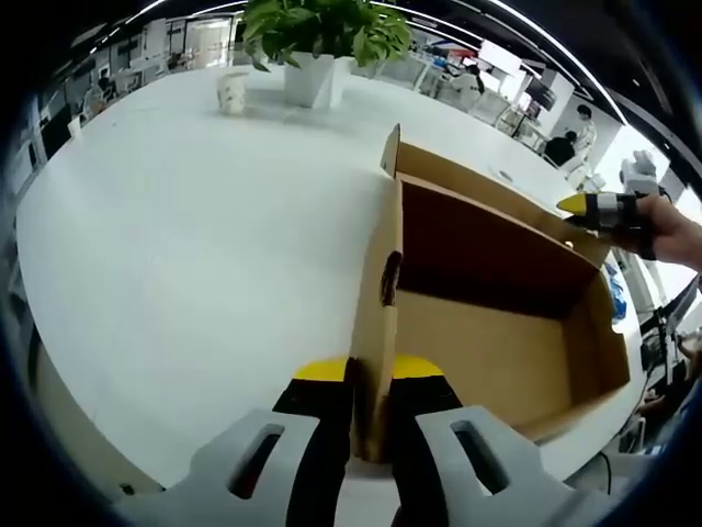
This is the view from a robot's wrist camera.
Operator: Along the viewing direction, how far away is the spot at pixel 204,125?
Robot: Roughly 31.0 cm.
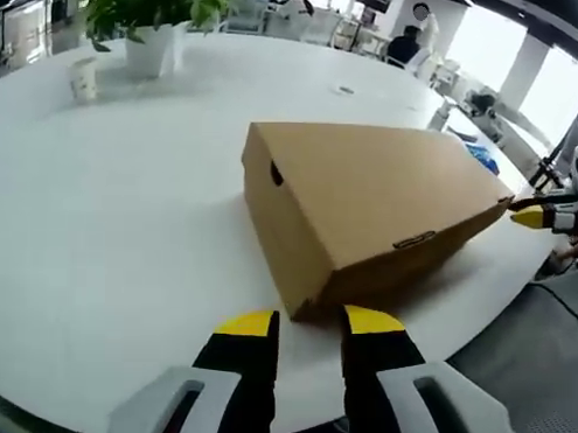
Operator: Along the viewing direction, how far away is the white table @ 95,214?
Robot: Roughly 21.0 cm.
